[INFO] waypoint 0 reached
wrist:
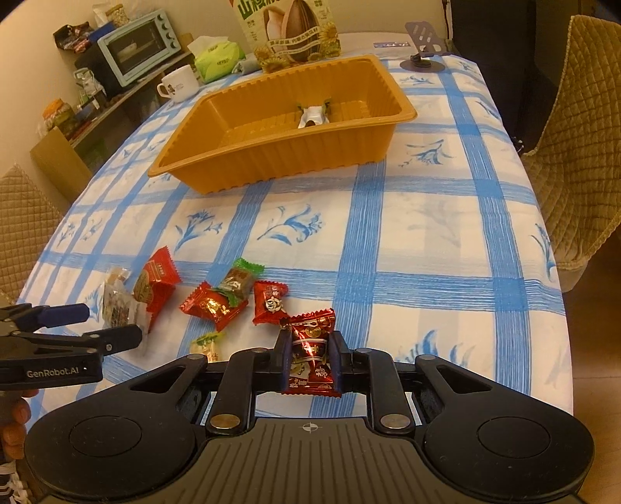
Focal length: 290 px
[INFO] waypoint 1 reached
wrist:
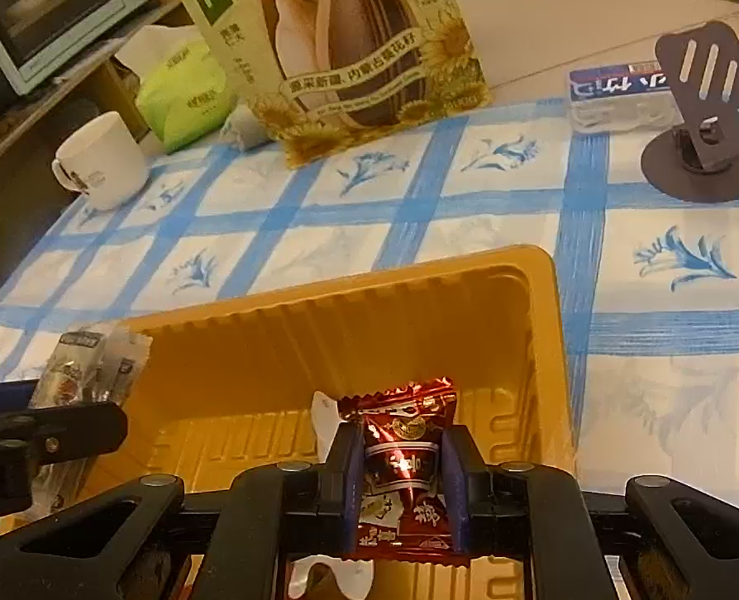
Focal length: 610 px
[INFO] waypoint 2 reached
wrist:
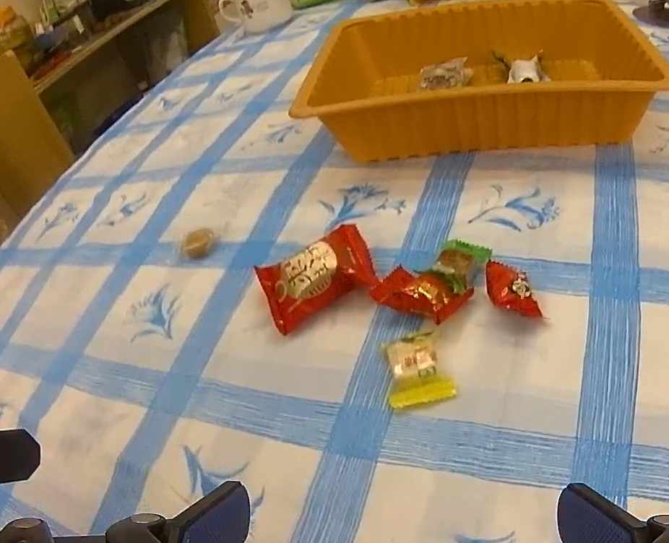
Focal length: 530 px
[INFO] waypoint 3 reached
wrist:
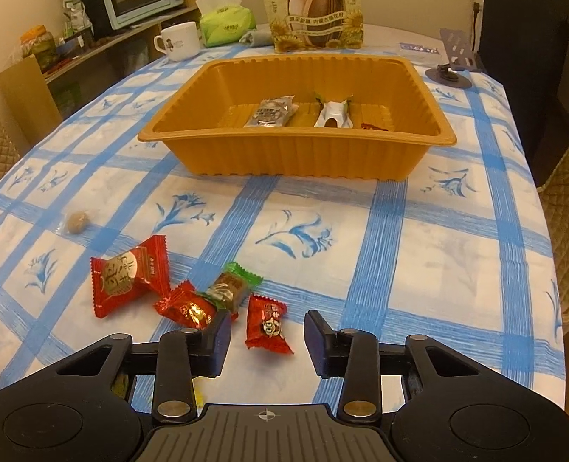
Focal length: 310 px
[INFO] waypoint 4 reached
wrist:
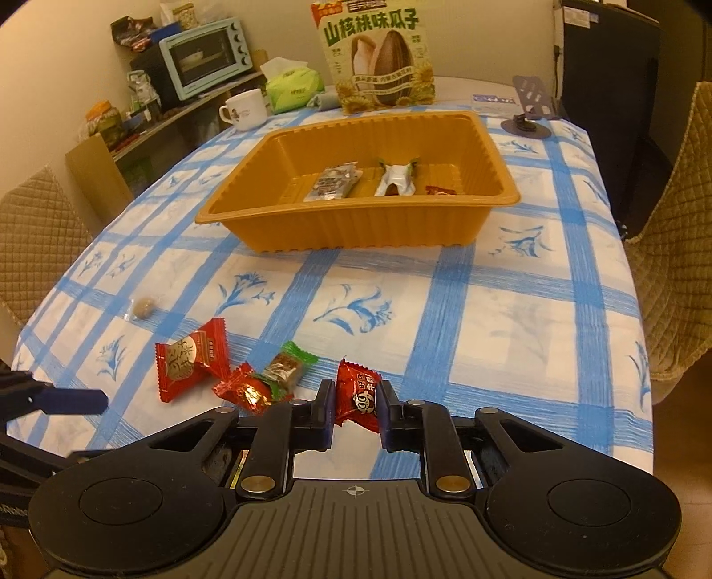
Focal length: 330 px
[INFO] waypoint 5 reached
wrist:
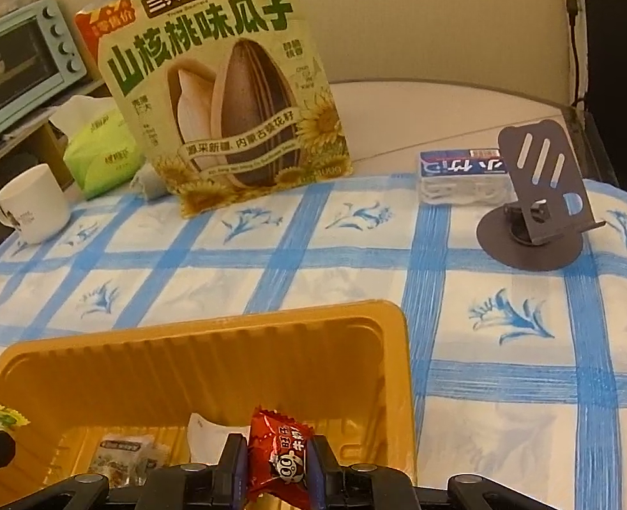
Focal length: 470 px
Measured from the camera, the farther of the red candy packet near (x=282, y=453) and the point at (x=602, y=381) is the point at (x=602, y=381).
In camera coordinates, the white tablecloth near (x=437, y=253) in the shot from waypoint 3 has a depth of 9 inches.
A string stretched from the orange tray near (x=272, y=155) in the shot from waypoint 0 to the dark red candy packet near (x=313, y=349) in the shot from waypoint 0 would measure 8 inches.
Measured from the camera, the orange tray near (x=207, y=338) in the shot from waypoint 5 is 10 inches away.
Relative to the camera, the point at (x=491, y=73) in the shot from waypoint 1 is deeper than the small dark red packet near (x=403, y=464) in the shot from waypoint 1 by 16 inches.
